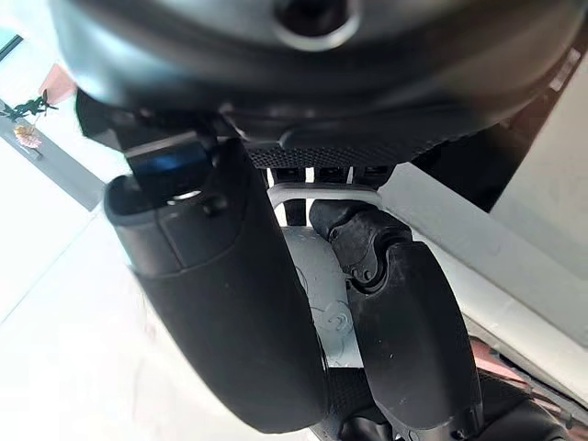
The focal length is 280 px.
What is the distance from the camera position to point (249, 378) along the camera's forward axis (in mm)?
67

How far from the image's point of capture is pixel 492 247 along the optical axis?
0.626 feet

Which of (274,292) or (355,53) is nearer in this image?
(355,53)

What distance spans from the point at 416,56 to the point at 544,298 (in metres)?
0.213

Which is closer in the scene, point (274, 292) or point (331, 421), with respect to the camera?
point (274, 292)

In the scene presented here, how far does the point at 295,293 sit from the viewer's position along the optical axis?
0.071 metres

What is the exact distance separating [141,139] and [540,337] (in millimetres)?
258

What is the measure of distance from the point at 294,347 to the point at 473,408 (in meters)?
0.076

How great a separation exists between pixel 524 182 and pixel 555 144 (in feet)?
0.181

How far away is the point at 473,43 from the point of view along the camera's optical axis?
0.135 feet

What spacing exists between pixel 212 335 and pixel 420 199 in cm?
18.5

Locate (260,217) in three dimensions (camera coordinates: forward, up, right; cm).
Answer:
(6.2, 0.3, -0.7)

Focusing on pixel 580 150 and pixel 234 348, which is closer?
pixel 234 348

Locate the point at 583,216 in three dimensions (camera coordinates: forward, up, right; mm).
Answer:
(233, 12, 246)

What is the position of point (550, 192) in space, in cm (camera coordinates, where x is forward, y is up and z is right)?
(23.9, 3.3, 22.2)

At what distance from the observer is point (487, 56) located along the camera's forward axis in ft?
0.141

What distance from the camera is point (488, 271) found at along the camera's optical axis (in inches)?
7.30

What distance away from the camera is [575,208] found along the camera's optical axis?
0.770 feet

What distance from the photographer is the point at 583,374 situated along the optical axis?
0.640ft

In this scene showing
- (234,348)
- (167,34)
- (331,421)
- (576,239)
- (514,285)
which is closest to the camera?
(167,34)

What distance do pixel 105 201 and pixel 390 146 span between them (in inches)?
2.37

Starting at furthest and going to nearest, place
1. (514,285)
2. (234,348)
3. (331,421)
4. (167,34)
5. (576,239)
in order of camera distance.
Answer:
(576,239)
(514,285)
(331,421)
(234,348)
(167,34)

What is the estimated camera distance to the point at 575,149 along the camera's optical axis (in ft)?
0.824
